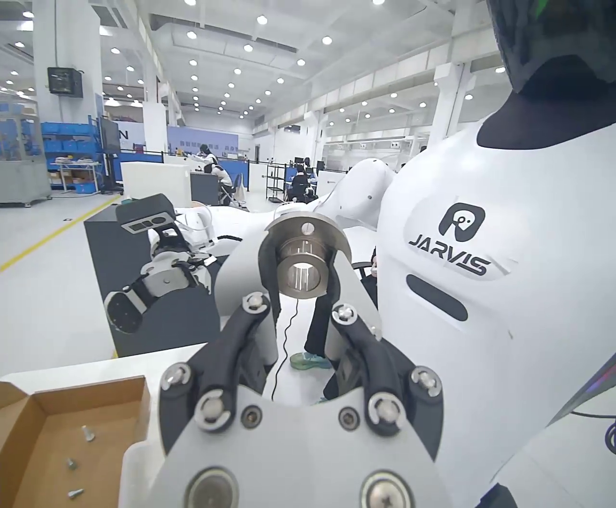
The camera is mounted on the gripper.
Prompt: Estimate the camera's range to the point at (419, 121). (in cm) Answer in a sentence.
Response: The point at (419, 121) lies at roughly 598.2 centimetres from the camera.

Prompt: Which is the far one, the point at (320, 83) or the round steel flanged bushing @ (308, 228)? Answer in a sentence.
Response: Measured from the camera, the farther of the point at (320, 83) and the round steel flanged bushing @ (308, 228) is the point at (320, 83).

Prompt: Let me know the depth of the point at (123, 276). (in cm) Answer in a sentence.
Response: Looking through the camera, the point at (123, 276) is about 105.4 centimetres away.

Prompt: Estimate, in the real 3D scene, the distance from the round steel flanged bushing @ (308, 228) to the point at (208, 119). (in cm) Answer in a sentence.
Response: The real-world distance between the round steel flanged bushing @ (308, 228) and the point at (208, 119) is approximately 828.8 centimetres.

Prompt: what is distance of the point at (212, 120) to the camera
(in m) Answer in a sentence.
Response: Measured from the camera, the point at (212, 120) is 6.787 metres away.

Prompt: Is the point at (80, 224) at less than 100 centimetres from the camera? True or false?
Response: False.

